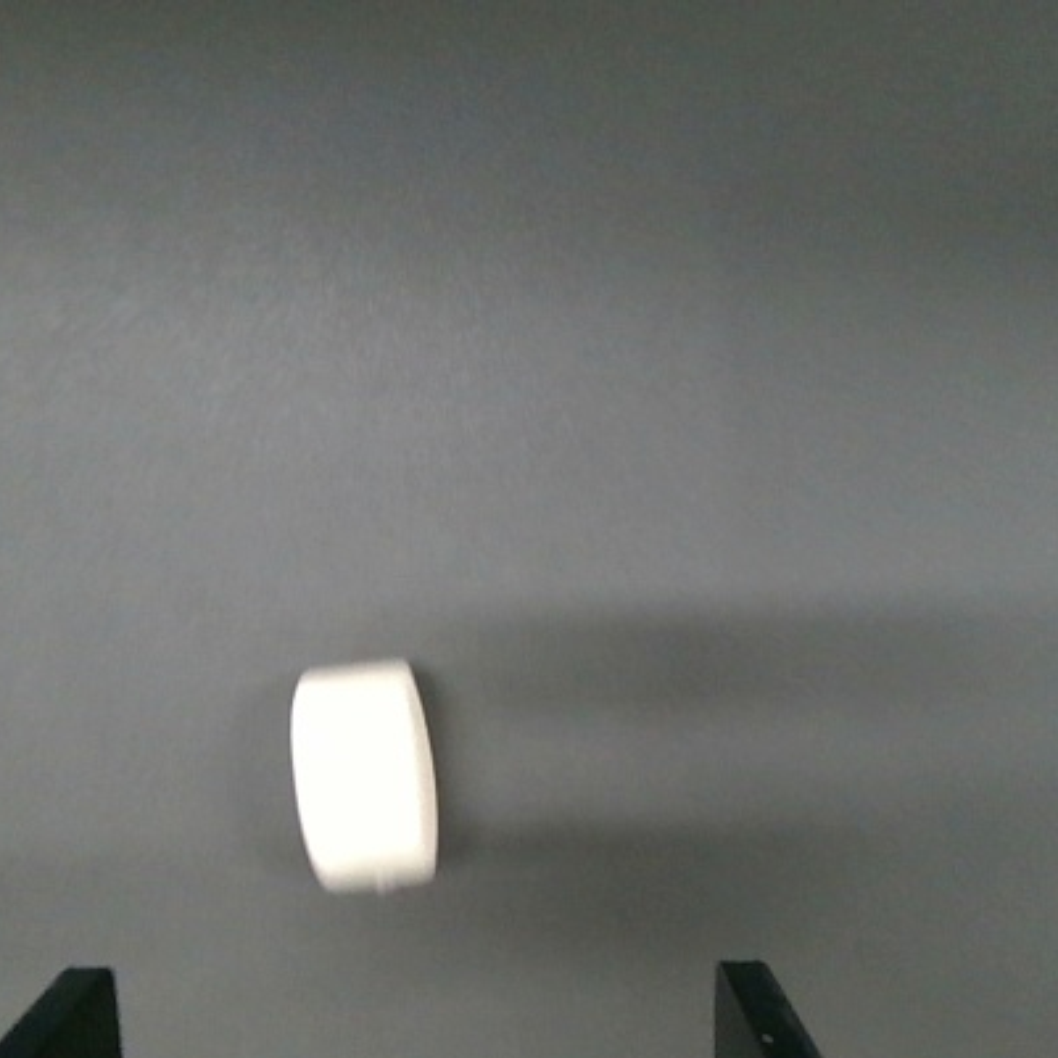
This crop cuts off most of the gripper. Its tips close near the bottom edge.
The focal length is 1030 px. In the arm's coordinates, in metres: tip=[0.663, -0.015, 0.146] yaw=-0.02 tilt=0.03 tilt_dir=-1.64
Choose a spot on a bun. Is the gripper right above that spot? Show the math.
Bun: pixel (360, 777)
Where the gripper would land: (453, 790)
Error right in the image ≈ -0.024 m
Error up in the image ≈ 0.013 m
Image right, in the arm's axes = (cos(yaw), sin(yaw)) = (cos(-0.02), sin(-0.02)) = (1.000, -0.020)
Image up, in the arm's axes = (-sin(yaw), cos(yaw)) = (0.020, 1.000)
Move = error right × image right + error up × image up = -0.024 × (1.000, -0.020) + 0.013 × (0.020, 1.000) = (-0.024, 0.013) m
Goal = tip + move = (0.663, -0.015) + (-0.024, 0.013) = (0.639, -0.002) m
Length of the move = √((-0.024)² + 0.013²) = 0.027 m
Lined up (within 0.02 m)? 0.027 ≥ 0.02, so no
